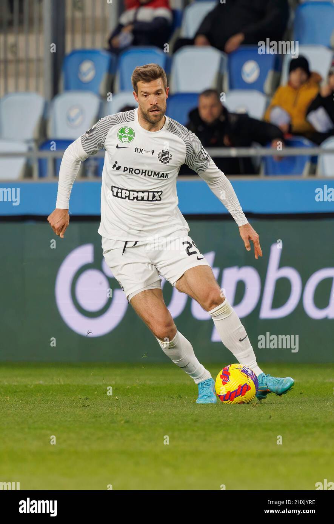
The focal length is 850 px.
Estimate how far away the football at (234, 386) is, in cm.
585.9
